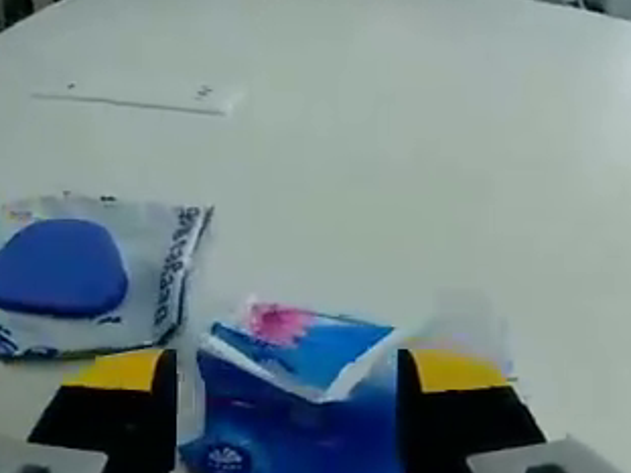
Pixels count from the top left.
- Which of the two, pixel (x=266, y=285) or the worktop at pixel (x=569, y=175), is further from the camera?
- the worktop at pixel (x=569, y=175)
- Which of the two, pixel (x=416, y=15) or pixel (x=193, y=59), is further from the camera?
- pixel (x=416, y=15)
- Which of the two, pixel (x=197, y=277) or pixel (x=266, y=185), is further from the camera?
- pixel (x=266, y=185)
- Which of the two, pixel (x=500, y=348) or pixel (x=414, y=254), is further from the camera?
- pixel (x=414, y=254)
